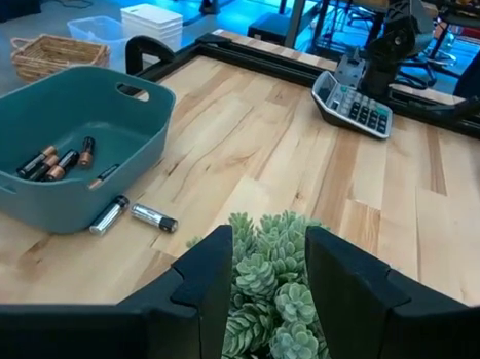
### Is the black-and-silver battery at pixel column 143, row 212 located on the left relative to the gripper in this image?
Yes

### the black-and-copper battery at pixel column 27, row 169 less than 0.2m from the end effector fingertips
No

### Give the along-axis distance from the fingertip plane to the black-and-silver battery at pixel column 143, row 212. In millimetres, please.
211

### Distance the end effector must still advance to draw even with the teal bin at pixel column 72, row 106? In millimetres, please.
327

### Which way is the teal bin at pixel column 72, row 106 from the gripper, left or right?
left

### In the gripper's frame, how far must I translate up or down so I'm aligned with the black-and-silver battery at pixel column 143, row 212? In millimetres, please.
87 down

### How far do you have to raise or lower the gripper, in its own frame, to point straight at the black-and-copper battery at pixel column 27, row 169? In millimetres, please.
52 down

